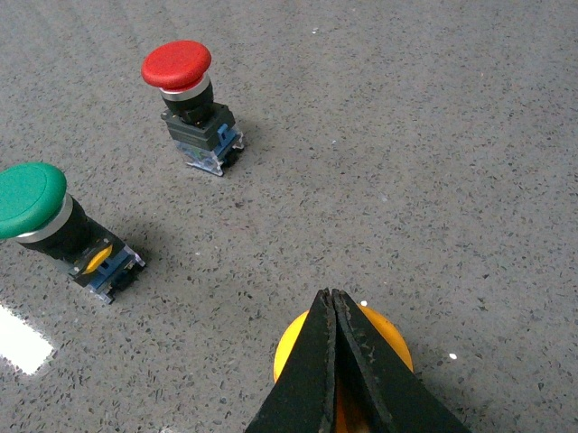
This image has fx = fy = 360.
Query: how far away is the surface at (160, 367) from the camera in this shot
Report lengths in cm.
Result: 18.2 cm
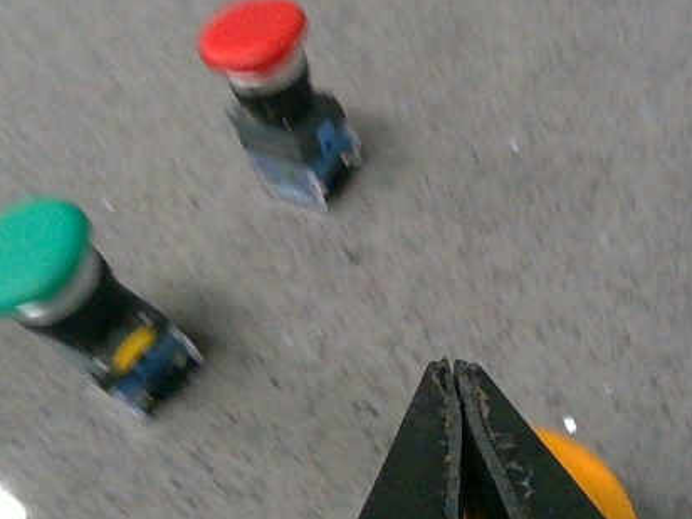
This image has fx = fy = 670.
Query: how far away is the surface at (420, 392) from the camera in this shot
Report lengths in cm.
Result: 9.0 cm
